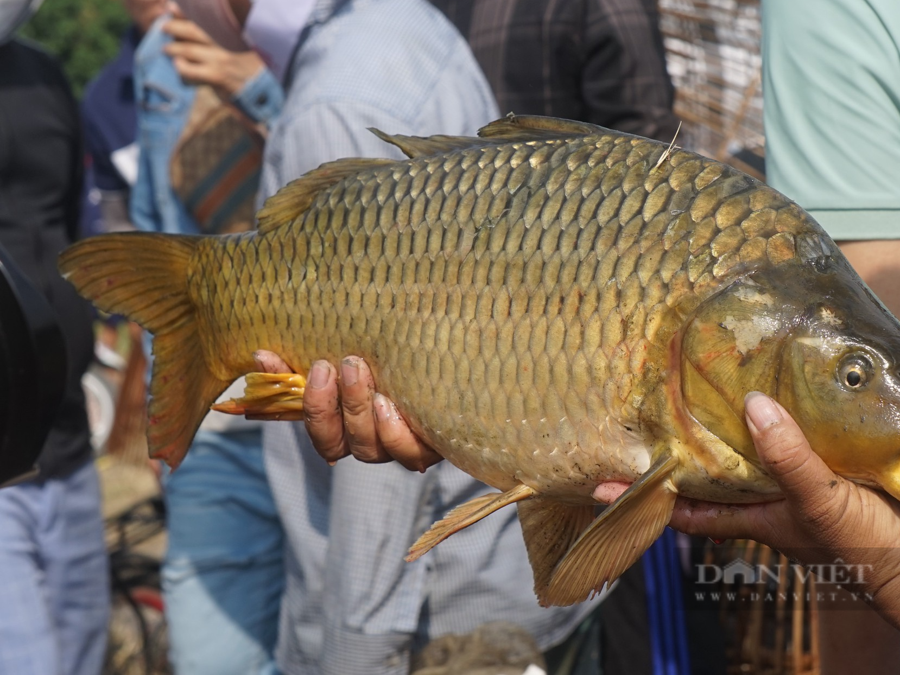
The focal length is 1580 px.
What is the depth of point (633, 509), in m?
0.97
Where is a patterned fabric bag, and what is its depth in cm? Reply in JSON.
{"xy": [217, 165], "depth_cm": 193.7}
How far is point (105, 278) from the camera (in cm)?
120.6
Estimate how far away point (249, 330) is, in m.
1.19
